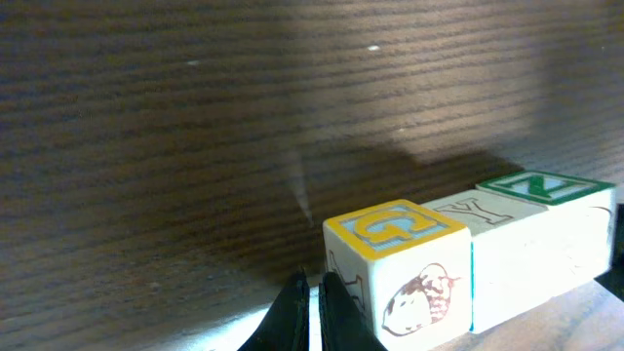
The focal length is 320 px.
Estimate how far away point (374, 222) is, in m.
0.088
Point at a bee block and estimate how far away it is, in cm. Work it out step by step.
Position in the image: (397, 247)
Opposite edges: (340, 276), (470, 273)
Span in pixels = sqrt((470 - 340)^2 + (276 - 273)^2) = 130 px
Real span ≈ 3.3 cm
Depth = focal length * real span / span in pixels = 320 * 3.3 / 130 = 8.1 cm
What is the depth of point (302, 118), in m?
0.089
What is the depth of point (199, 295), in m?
0.088
